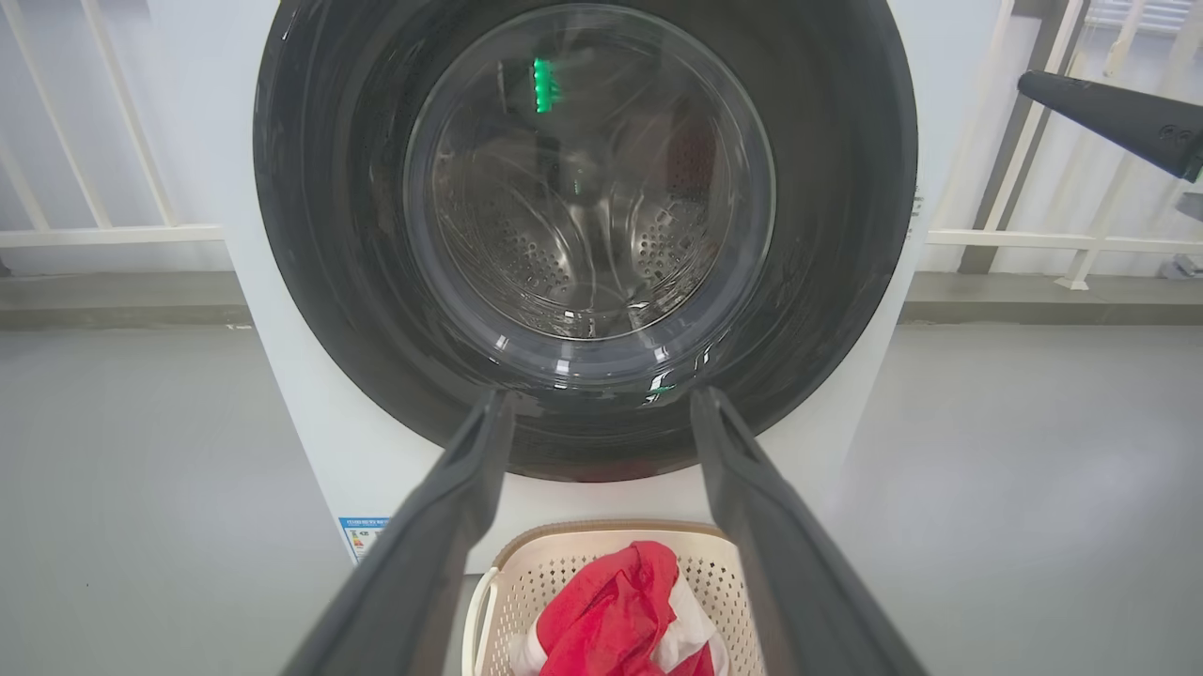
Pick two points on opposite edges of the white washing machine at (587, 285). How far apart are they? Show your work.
Actual size ≈ 59.6 cm
Edge pixels: (242, 285), (907, 285)
Size in the image = 907 - 242 = 665 px
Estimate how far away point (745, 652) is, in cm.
46.0
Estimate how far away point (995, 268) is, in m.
1.441
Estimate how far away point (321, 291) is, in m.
0.364
